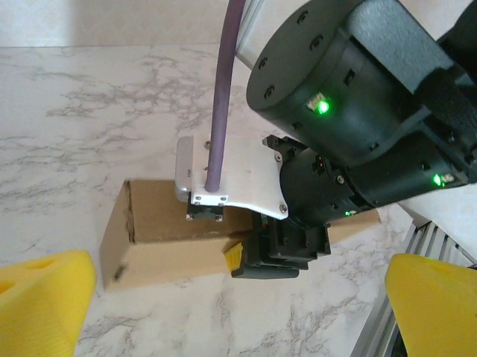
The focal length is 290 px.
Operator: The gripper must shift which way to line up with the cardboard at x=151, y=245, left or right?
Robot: Left.
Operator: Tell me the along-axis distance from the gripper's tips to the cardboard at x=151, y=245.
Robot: 3.5 inches.
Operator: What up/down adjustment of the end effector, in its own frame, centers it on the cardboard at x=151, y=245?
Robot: Down by 2.9 inches.
